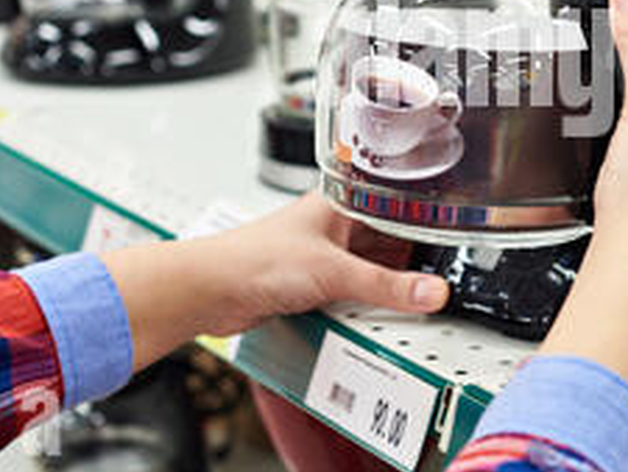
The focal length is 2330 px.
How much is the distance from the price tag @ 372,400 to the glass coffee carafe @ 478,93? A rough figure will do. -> Around 18 centimetres.
